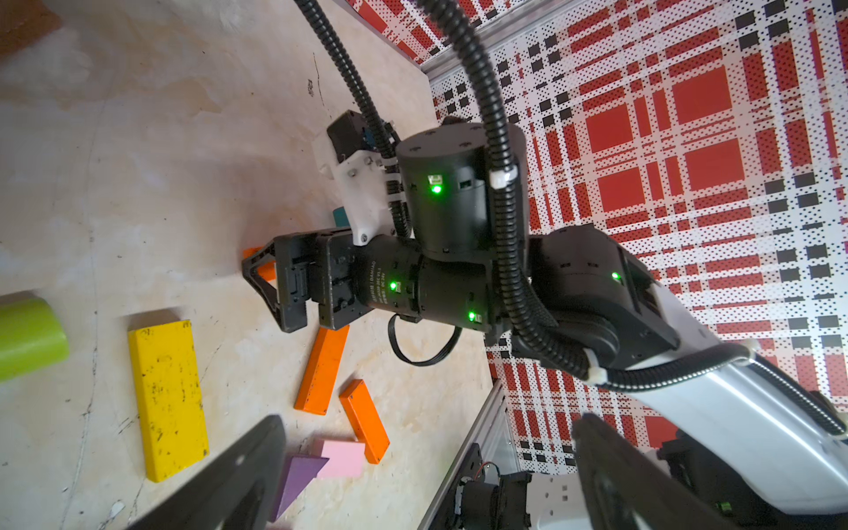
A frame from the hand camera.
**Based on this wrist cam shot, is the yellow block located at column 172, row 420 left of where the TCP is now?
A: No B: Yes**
B

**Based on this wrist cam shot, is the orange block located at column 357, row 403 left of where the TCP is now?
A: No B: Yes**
B

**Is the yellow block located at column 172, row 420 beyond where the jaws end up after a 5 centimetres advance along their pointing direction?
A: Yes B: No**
A

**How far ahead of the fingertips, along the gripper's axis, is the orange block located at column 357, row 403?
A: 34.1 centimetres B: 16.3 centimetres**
B

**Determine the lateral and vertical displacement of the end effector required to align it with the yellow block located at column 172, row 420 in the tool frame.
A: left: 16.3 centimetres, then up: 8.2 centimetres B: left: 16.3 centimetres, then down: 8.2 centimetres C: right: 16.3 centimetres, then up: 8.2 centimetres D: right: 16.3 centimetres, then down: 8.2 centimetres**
B

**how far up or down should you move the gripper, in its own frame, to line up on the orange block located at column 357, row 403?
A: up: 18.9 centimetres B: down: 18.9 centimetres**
B

